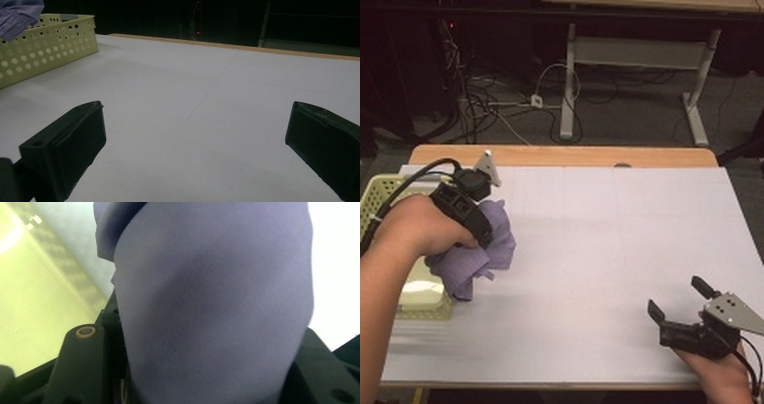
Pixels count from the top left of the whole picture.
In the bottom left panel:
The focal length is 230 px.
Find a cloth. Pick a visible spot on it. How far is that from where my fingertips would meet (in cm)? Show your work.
Where the fingertips would meet: pixel (176, 300), depth ≈ 10.8 cm
Cloth: pixel (212, 305), depth ≈ 5.8 cm
Ahead = object depth − fingertip depth = 5.8 − 10.8 = -5.0 cm
Right of the fingertips ≈ 0.7 cm
Down from the fingertips ≈ 0.3 cm
Total distance = √(ahead² + right² + down²) = √((-5.0)² + 0.7² + 0.3²) = 5.1 cm
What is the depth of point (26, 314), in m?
0.24
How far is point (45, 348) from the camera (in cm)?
24.5
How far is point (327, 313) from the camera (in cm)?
26.1
